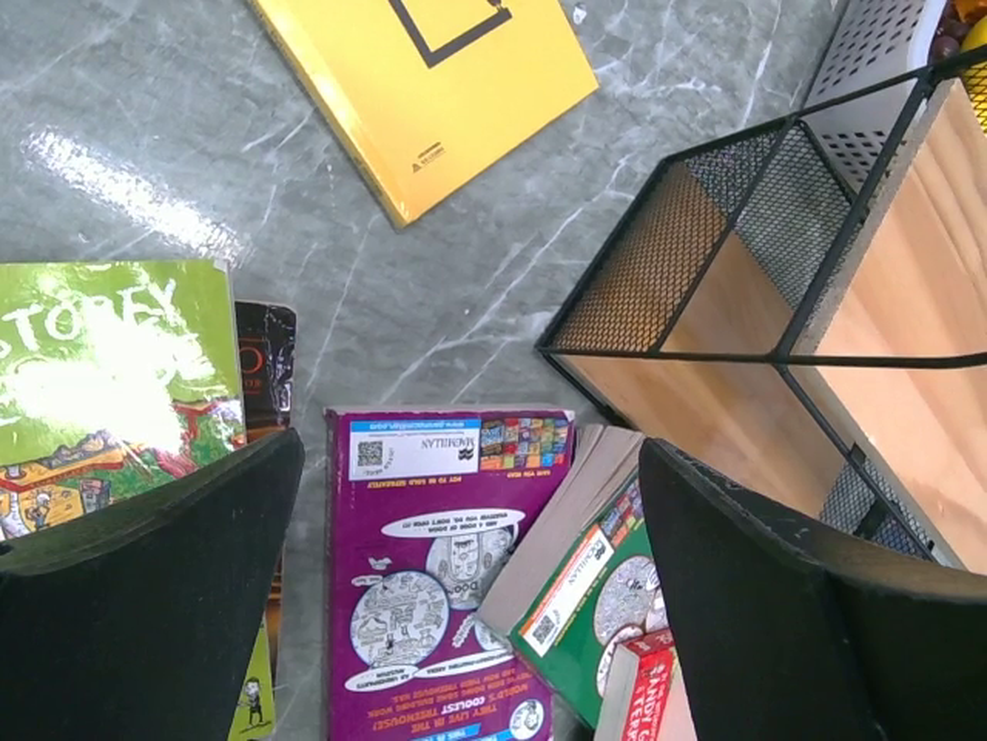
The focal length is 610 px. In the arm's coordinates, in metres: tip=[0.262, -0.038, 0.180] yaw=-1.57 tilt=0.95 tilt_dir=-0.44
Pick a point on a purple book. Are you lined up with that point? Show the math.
Purple book: pixel (437, 493)
Spot straight below the gripper: (306, 393)
Offset right in the image ≈ 0.059 m
Offset up in the image ≈ -0.050 m
Image right, in the arm's axes = (cos(yaw), sin(yaw)) = (cos(-1.57), sin(-1.57)) = (0.001, -1.000)
Image up, in the arm's axes = (-sin(yaw), cos(yaw)) = (1.000, 0.001)
Move = offset right · image right + offset up · image up = 0.059 · (0.001, -1.000) + (-0.050) · (1.000, 0.001) = (-0.050, -0.059) m
New position = tip + move = (0.262, -0.038) + (-0.050, -0.059) = (0.212, -0.097) m
Length of the move = √((-0.050)² + (-0.059)²) = 0.077 m
Lined up (within 0.02 m)? 0.077 ≥ 0.02, so no
